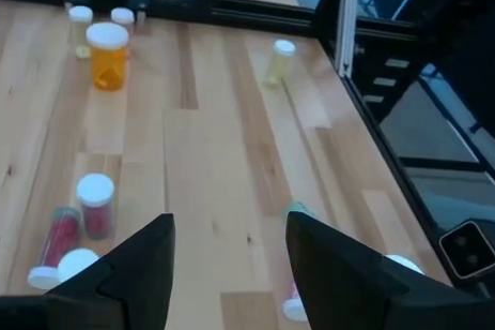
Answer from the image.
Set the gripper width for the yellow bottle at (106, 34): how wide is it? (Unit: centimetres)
3.8 cm

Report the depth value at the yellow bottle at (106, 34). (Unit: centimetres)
38.2 cm

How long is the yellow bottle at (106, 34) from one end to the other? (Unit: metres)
0.076 m

